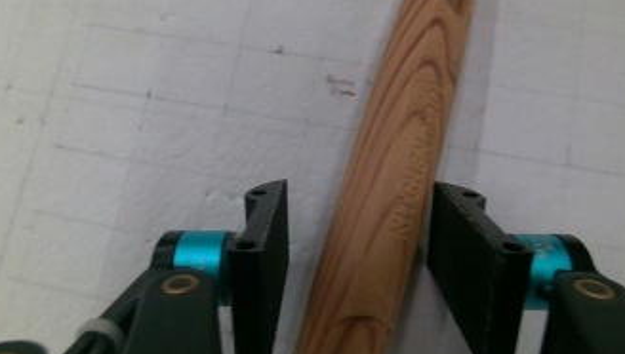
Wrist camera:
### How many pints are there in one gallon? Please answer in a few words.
Eight pints

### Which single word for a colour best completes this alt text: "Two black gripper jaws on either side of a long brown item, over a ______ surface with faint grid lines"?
White

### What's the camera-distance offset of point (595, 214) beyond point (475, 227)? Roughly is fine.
3 cm

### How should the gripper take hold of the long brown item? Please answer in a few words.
Close both jaws on its sides

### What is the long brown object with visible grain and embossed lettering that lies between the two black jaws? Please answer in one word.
Handle

